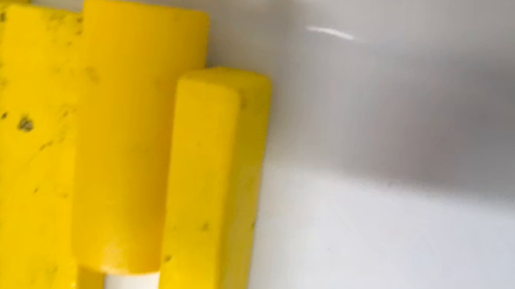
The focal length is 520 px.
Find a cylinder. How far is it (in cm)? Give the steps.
Pixel: (136, 134)
Edge pixels: (131, 274), (146, 4)
Size in pixels = √((146 - 131)² + (274 - 4)²) = 270 px
Physical size ≈ 6.0 cm
Depth = focal length · physical size / size in pixels = 520 · 6.0 / 270 = 11.6 cm
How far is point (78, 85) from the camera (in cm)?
13.6
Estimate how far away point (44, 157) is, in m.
0.142
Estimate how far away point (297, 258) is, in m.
0.144
